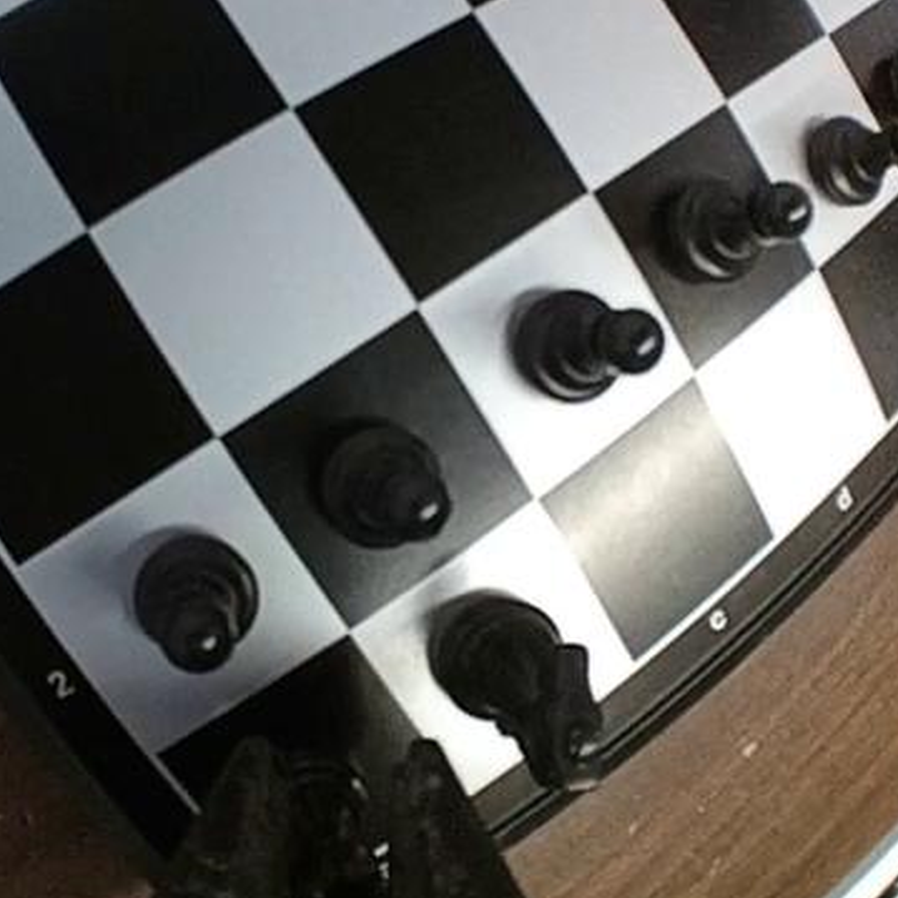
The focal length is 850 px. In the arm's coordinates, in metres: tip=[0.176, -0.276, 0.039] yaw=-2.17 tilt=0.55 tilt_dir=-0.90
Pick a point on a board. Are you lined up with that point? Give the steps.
Board: pixel (154, 81)
Going straight down, the gripper lands at: (324, 741)
Error right in the picture ≈ -0.024 m
Error up in the picture ≈ 0.088 m
Picture right, in the arm's axes = (cos(yaw), sin(yaw)) = (cos(-2.17), sin(-2.17)) = (-0.564, -0.826)
Picture up, in the arm's axes = (-sin(yaw), cos(yaw)) = (0.826, -0.564)
Move = error right · picture right + error up · picture up = -0.024 · (-0.564, -0.826) + 0.088 · (0.826, -0.564) = (0.086, -0.030) m
Target = tip + move = (0.176, -0.276) + (0.086, -0.030) = (0.262, -0.306) m
Length of the move = √(0.086² + (-0.030)²) = 0.091 m
Lined up (within 0.02 m)? 0.091 ≥ 0.02, so no
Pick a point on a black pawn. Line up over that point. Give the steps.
Black pawn: pixel (194, 583)
Going straight down, the gripper lands at: (324, 741)
Error right in the picture ≈ -0.017 m
Error up in the picture ≈ 0.023 m
Picture right, in the arm's axes = (cos(yaw), sin(yaw)) = (cos(-2.17), sin(-2.17)) = (-0.564, -0.826)
Picture up, in the arm's axes = (-sin(yaw), cos(yaw)) = (0.826, -0.564)
Move = error right · picture right + error up · picture up = -0.017 · (-0.564, -0.826) + 0.023 · (0.826, -0.564) = (0.029, 0.001) m
Target = tip + move = (0.176, -0.276) + (0.029, 0.001) = (0.205, -0.275) m
Length of the move = √(0.029² + 0.001²) = 0.029 m
Lined up to begin with (within 0.02 m)? 0.029 ≥ 0.02, so no
